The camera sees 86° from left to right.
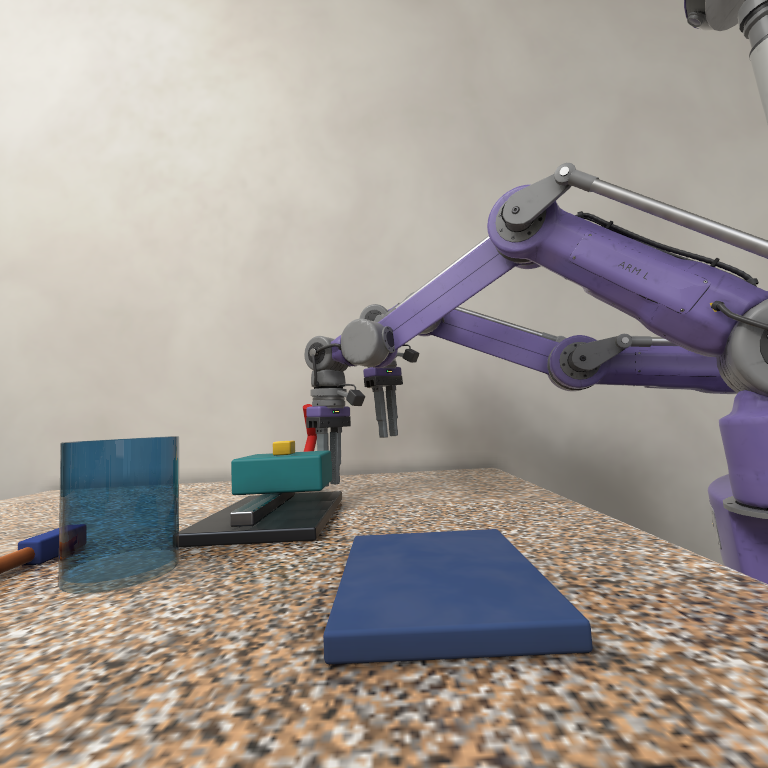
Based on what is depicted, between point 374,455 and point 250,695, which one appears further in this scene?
point 374,455

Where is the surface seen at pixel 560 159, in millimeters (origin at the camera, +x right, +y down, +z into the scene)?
(506, -643, 1168)

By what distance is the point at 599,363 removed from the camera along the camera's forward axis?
2.330ft

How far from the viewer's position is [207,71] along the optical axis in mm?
1213

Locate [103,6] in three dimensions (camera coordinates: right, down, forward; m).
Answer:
(-0.853, -1.149, 1.240)

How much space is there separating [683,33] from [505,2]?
1.736 ft

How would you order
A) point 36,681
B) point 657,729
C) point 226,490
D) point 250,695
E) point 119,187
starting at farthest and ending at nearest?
1. point 119,187
2. point 226,490
3. point 36,681
4. point 250,695
5. point 657,729

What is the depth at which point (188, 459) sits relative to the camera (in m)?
1.104

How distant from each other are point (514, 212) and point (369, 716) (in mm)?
561

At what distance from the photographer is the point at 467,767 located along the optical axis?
0.156 meters

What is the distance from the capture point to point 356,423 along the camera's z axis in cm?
110.6

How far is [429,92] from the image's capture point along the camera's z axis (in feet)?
3.919

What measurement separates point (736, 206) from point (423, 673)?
1.493 metres

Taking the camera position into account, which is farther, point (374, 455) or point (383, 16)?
point (383, 16)

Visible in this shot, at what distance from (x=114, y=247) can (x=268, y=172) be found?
0.490 meters

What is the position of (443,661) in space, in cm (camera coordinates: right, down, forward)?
(3.3, 15.3, 22.5)

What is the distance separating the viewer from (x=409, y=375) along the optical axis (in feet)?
3.660

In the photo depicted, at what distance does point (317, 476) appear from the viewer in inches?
24.43

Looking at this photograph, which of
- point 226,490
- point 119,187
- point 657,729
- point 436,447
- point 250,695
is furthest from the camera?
point 119,187

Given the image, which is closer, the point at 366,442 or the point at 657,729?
the point at 657,729

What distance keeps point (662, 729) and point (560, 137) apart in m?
1.375

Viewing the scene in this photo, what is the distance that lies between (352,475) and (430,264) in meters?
0.620

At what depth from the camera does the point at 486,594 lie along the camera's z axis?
26.6 cm
